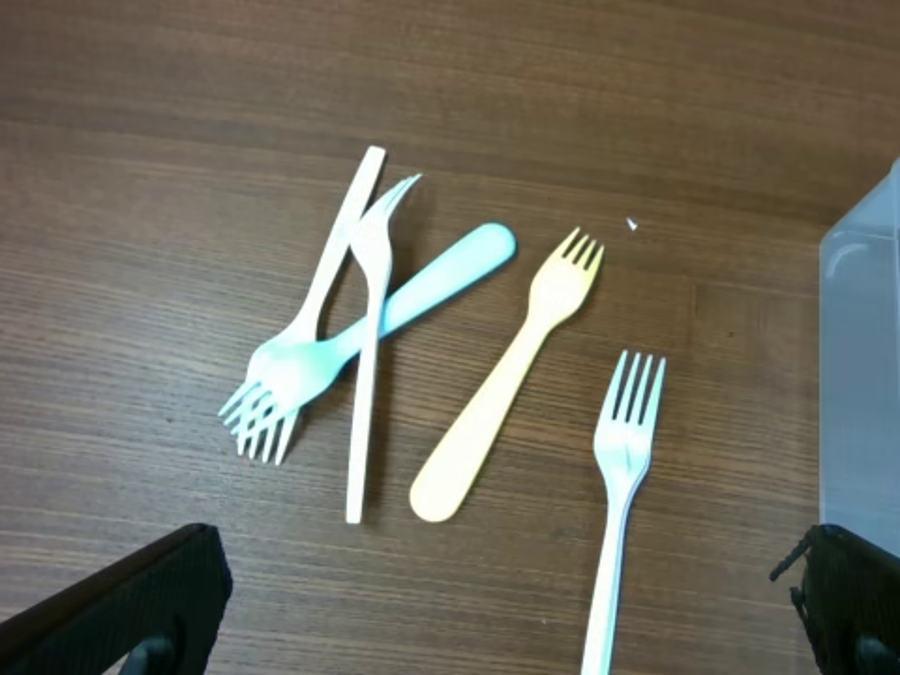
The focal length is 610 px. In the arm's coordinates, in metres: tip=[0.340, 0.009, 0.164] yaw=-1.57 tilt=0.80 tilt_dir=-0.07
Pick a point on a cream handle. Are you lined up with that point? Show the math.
Cream handle: pixel (445, 479)
Going straight down, the gripper lands at: (483, 556)
Gap right in the picture ≈ -0.018 m
Gap up in the picture ≈ 0.032 m
Picture right, in the arm's axes = (cos(yaw), sin(yaw)) = (cos(-1.57), sin(-1.57)) = (0.001, -1.000)
Picture up, in the arm's axes = (-sin(yaw), cos(yaw)) = (1.000, 0.001)
Move = gap right × picture right + gap up × picture up = -0.018 × (0.001, -1.000) + 0.032 × (1.000, 0.001) = (0.032, 0.018) m
Goal = tip + move = (0.340, 0.009) + (0.032, 0.018) = (0.372, 0.027) m
Length of the move = √(0.032² + 0.018²) = 0.037 m
Lined up (within 0.02 m)? 0.037 ≥ 0.02, so no
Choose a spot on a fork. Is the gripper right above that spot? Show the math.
Fork: pixel (561, 284)
Going straight down, the gripper lands at: (483, 556)
Gap right in the picture ≈ 0.034 m
Gap up in the picture ≈ 0.127 m
Picture right, in the arm's axes = (cos(yaw), sin(yaw)) = (cos(-1.57), sin(-1.57)) = (0.001, -1.000)
Picture up, in the arm's axes = (-sin(yaw), cos(yaw)) = (1.000, 0.001)
Move = gap right × picture right + gap up × picture up = 0.034 × (0.001, -1.000) + 0.127 × (1.000, 0.001) = (0.127, -0.034) m
Goal = tip + move = (0.340, 0.009) + (0.127, -0.034) = (0.467, -0.025) m
Length of the move = √(0.127² + (-0.034)²) = 0.131 m
Lined up (within 0.02 m)? 0.131 ≥ 0.02, so no
